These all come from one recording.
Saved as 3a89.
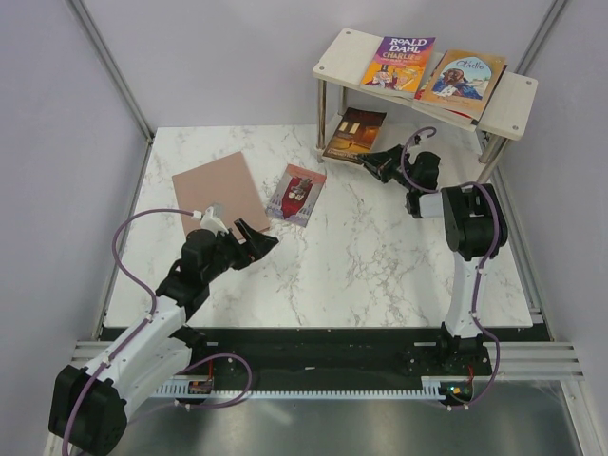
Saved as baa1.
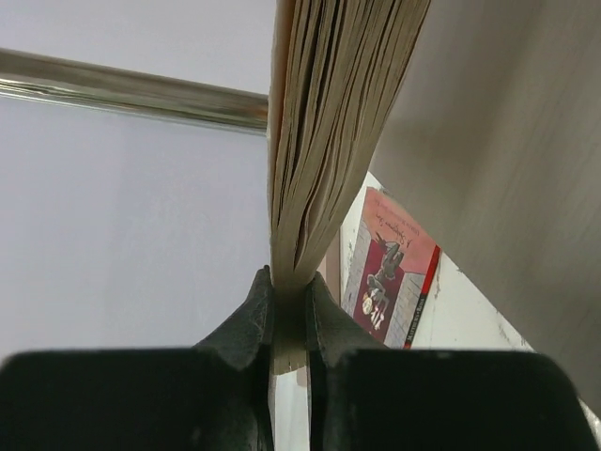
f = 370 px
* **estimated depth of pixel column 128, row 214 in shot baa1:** 0.814 m.
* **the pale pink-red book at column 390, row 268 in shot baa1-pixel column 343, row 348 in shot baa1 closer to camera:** Pixel column 343, row 348 in shot baa1.
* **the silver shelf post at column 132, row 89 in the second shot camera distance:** 0.225 m.
